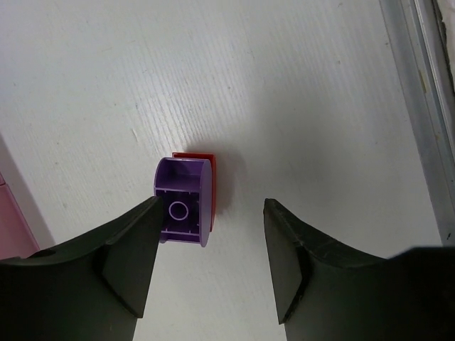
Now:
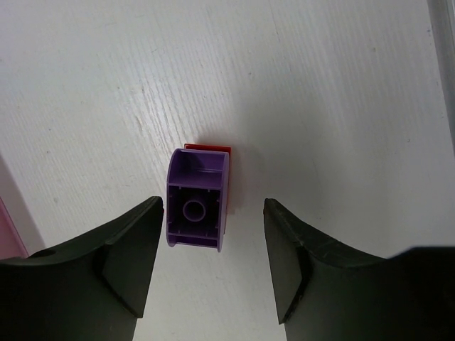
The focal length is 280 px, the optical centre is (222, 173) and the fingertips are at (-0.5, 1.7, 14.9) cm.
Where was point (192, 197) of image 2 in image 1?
[176, 199]
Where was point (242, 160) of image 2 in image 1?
[226, 164]
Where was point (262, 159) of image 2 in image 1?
[244, 163]
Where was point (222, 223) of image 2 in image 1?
[203, 221]
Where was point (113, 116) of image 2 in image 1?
[112, 130]
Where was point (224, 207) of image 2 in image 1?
[207, 206]
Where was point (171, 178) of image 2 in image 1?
[158, 183]
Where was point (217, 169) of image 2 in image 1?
[198, 174]
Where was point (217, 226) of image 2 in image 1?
[198, 223]
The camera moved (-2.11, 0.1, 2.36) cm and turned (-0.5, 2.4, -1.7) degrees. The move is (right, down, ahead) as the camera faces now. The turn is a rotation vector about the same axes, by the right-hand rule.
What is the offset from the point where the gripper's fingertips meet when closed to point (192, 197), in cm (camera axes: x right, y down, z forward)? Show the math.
Same point in image 1: (176, 199)
Lens distortion: small
Corrected for the turn = (176, 199) rotated by (0.5, -2.4, 1.7) degrees = (163, 195)
Parallax in x = 163 - 192 = -29 px
Pixels from centre = 163 - 222 = -59 px
Depth = (focal length * move right - pixels from centre * move ahead) / parallax = (280 * (-2.11) - (-59) * 2.36) / (-29) = (-590.8 - (-139.24)) / (-29) = -451.56 / (-29) = 15.6 cm
Right of the camera = (x - centre x) * depth / focal length = (192 - 222) * 15.6 / 280 = -1.7 cm
Down from the camera = (y - centre y) * depth / focal length = (197 - 173) * 15.6 / 280 = 1.3 cm
From the fingertips = (right, down, depth) - fingertips = (-1.7, 1.3, 15.6) - (-0.5, 1.7, 14.9) = (-1.2, -0.4, 0.7) cm
Would closing now pinch that exact spot? maybe
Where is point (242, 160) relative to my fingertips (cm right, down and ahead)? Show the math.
Same point in image 1: (226, 164)
Lens distortion: small
Corrected for the turn = (226, 164) rotated by (0.5, -2.4, 1.7) degrees = (215, 161)
Parallax in x = 215 - 242 = -27 px
Pixels from centre = 215 - 222 = -7 px
Depth = (focal length * move right - pixels from centre * move ahead) / parallax = (280 * (-2.11) - (-7) * 2.36) / (-27) = (-590.8 - (-16.52)) / (-27) = -574.28 / (-27) = 21.3 cm
Right of the camera = (x - centre x) * depth / focal length = (242 - 222) * 21.3 / 280 = 1.5 cm
Down from the camera = (y - centre y) * depth / focal length = (160 - 173) * 21.3 / 280 = -1.0 cm
From the fingertips = (right, down, depth) - fingertips = (1.5, -1.0, 21.3) - (-0.5, 1.7, 14.9) = (2.0, -2.7, 6.4) cm
Would closing now pinch that exact spot? no
